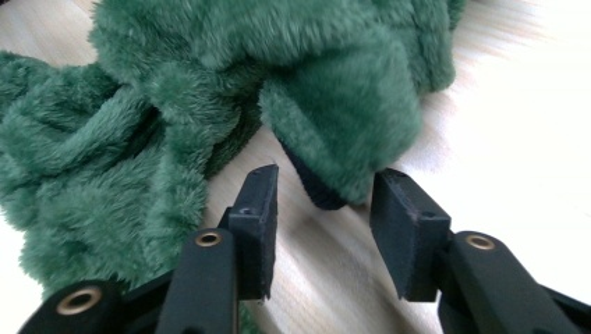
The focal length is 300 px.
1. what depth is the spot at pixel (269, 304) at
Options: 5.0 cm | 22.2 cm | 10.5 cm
10.5 cm
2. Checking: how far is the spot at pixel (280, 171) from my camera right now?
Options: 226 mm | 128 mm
128 mm
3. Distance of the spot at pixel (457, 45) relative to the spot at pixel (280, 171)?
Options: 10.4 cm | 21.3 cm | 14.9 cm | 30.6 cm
10.4 cm
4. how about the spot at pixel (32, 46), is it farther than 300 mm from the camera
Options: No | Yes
No
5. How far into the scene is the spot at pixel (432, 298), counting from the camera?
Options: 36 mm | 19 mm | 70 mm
70 mm
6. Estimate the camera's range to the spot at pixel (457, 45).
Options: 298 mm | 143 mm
143 mm
